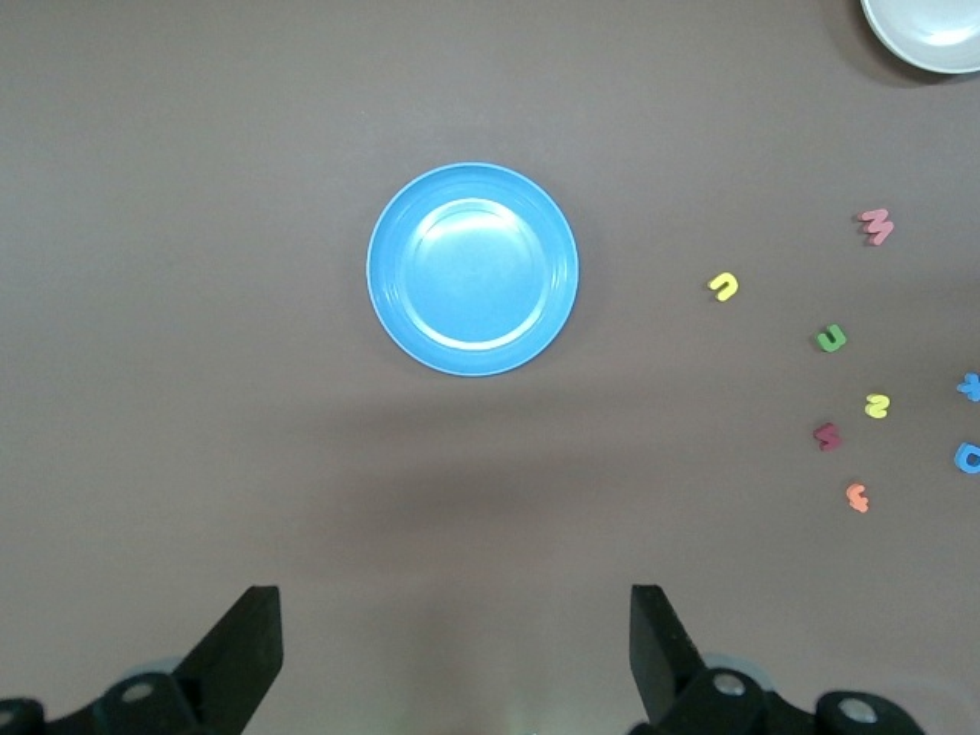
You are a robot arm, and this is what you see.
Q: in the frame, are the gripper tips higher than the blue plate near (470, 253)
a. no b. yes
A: a
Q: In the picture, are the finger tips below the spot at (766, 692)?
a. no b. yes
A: a
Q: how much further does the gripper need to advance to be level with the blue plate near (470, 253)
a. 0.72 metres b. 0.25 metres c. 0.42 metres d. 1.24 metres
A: c
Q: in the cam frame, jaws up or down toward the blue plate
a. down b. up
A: b
